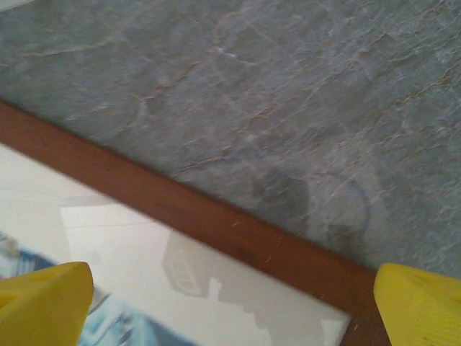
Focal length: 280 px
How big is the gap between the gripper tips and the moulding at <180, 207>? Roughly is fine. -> 0.06 m
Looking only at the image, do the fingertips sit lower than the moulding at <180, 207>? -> yes
